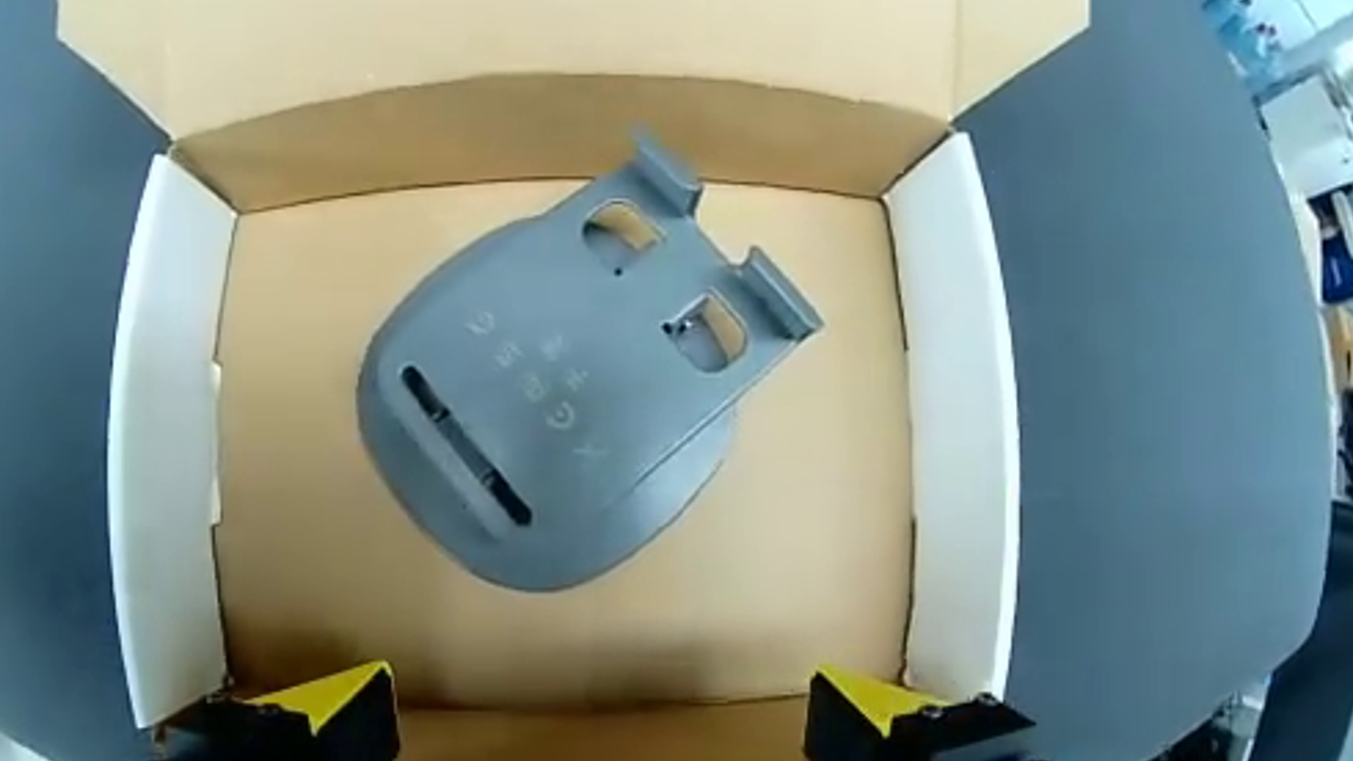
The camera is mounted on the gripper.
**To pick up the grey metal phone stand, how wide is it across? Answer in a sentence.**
I'd put it at 89 mm.

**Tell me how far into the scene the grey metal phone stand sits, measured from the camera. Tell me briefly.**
Looks like 116 mm.

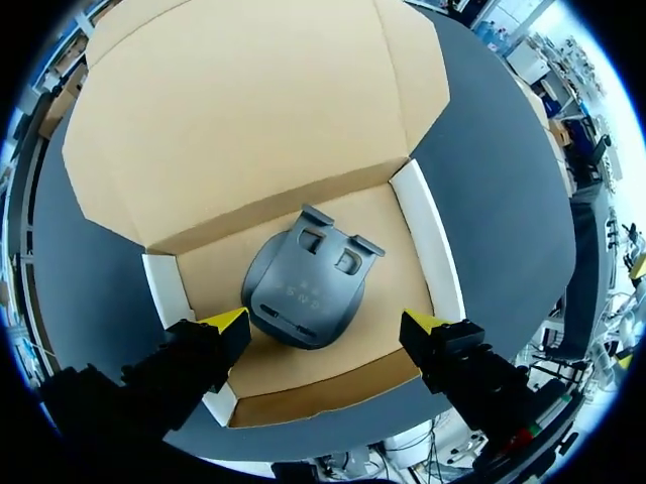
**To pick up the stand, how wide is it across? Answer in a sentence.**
I'd put it at 82 mm.

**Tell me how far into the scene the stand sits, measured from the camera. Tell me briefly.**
Looks like 129 mm.

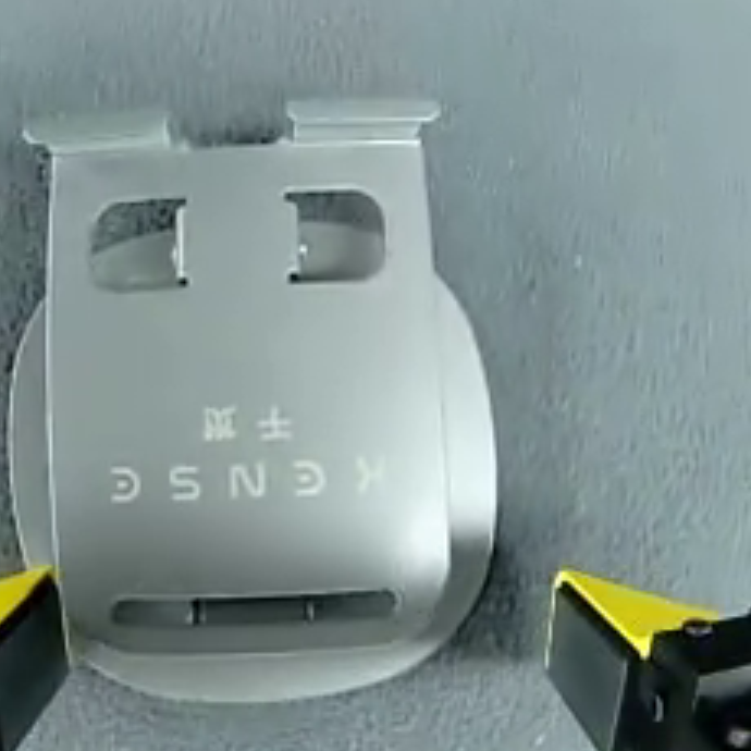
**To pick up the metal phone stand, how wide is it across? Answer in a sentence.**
I'd put it at 83 mm.

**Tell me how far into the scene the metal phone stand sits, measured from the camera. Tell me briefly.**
Looks like 97 mm.

